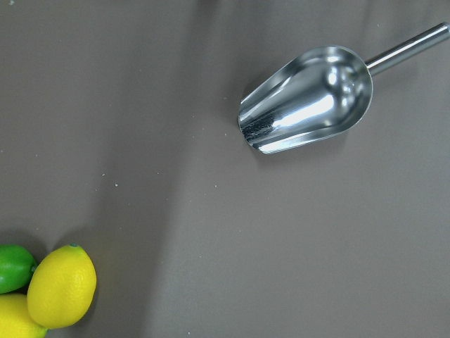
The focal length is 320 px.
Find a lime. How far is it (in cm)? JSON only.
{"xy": [15, 268], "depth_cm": 34.8}
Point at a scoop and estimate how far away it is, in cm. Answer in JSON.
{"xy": [309, 99], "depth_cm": 36.7}
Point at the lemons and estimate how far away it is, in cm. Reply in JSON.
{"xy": [62, 285], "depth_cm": 33.3}
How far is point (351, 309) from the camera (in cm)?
39.6
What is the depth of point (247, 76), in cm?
38.7
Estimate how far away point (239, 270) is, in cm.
39.3
